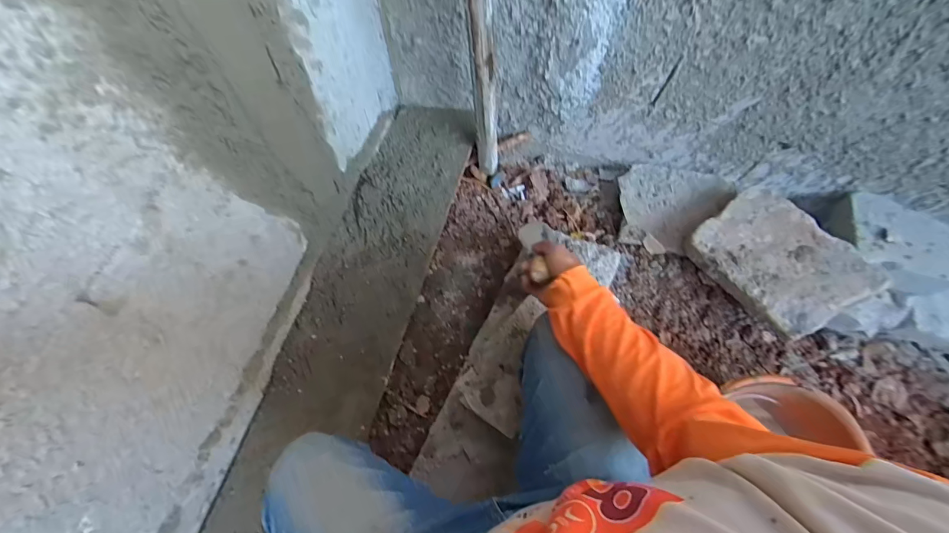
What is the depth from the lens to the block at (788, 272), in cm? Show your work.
Opposite edges: (686, 246), (890, 284)
Actual size parallel to the image plane: about 41.6 cm
Apparent size = sqrt((890 - 686)^2 + (284 - 246)^2) = 208 px
Focal length: about 400 px
Distance from the camera = focal length * actual size / apparent size = 400 * 41.6 / 208 = 80.0 cm
